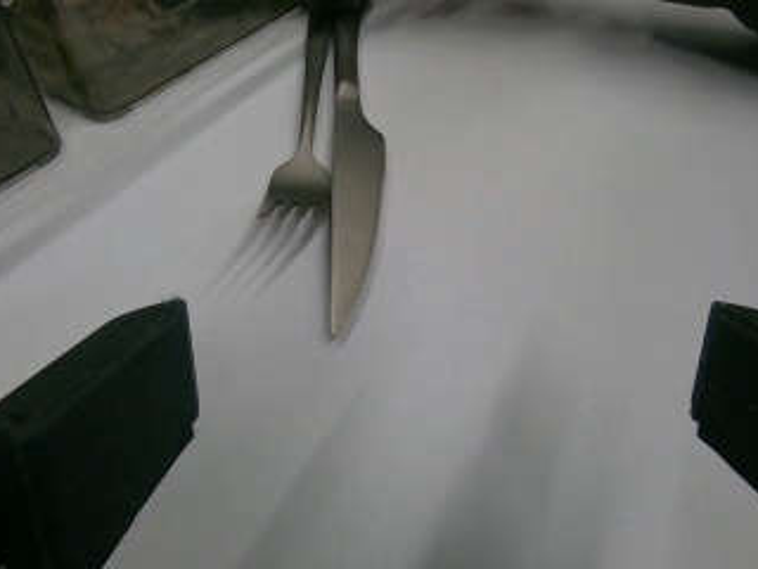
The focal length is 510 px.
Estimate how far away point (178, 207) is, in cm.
18.0
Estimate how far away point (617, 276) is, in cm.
18.4
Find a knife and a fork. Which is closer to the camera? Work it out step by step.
Knife: pixel (358, 143), depth: about 20.8 cm
Fork: pixel (299, 190), depth: about 18.8 cm
Compare the depths: 18.8 < 20.8
Closer: fork
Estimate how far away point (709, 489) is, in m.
0.14
